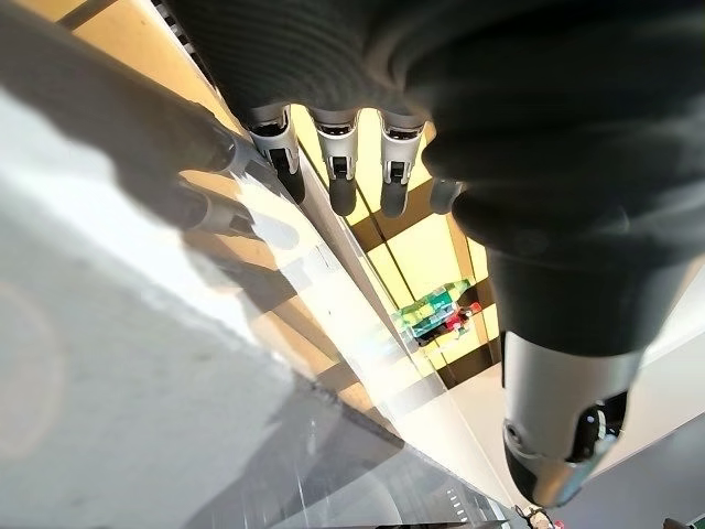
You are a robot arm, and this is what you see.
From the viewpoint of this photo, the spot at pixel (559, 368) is 7.9 cm away.
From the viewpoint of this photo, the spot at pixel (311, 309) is 8.7 cm away.
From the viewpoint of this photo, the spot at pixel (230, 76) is 8.4 cm away.
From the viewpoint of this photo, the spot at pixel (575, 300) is 6.6 cm away.
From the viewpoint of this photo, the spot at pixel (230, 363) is 5.4 cm away.
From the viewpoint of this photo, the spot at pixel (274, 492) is 8.3 cm away.
